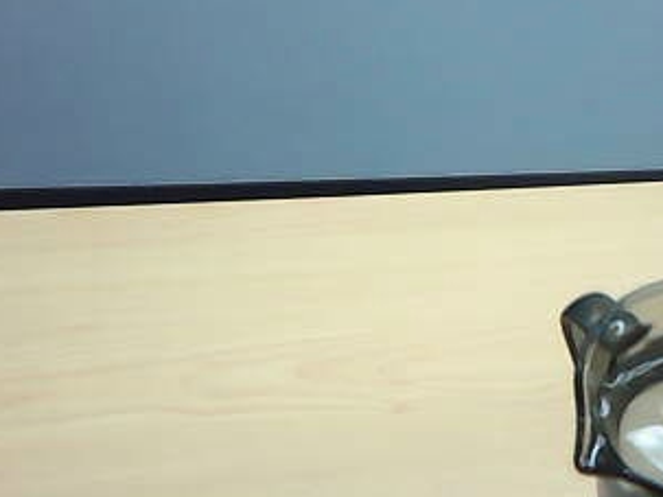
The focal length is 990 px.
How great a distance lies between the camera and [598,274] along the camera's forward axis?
716 mm

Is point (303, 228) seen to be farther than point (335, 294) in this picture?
Yes

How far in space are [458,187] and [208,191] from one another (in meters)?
0.547

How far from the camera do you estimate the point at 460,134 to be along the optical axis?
2.157 meters

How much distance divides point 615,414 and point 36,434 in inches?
15.95

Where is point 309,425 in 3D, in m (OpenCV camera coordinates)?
(-0.013, 0.103, 0.575)

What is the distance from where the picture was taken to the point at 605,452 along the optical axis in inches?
8.43

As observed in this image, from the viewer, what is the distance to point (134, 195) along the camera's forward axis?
2.085 m

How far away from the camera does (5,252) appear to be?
27.21 inches

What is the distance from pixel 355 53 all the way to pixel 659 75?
69.5 cm

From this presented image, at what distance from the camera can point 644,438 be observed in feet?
0.736

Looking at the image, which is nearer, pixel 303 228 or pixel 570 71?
pixel 303 228

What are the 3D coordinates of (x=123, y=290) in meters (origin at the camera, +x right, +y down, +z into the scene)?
(-0.133, 0.028, 0.668)

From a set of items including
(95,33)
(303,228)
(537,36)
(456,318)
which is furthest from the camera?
(537,36)

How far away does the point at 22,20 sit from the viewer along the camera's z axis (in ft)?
6.051

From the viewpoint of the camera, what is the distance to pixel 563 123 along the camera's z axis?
219.3 centimetres

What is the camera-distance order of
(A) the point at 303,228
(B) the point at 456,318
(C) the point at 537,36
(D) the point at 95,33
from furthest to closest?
(C) the point at 537,36
(D) the point at 95,33
(A) the point at 303,228
(B) the point at 456,318

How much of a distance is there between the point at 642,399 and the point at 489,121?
6.439 ft

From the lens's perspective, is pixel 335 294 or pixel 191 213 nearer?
pixel 335 294

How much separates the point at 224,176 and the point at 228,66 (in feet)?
0.809

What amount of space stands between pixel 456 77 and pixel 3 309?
1.553m

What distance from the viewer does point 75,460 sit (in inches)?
21.49

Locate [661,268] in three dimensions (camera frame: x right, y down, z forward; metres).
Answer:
(0.248, 0.014, 0.726)
